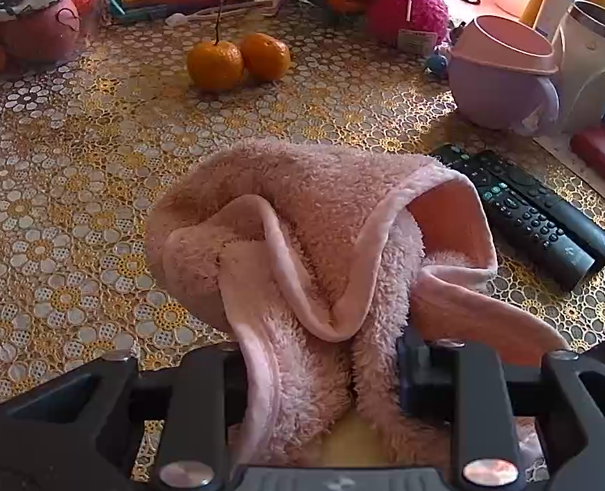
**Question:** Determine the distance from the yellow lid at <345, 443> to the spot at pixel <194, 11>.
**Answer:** About 572 millimeters

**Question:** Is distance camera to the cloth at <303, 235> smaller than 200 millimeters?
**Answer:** Yep

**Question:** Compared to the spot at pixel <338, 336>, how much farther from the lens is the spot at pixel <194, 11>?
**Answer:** About 452 millimeters

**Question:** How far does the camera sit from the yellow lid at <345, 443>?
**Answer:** About 106 millimeters

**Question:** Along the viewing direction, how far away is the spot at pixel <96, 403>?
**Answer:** About 78 millimeters

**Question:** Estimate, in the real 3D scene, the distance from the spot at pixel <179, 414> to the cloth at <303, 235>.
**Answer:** About 61 millimeters

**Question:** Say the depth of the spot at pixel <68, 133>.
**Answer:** About 392 millimeters

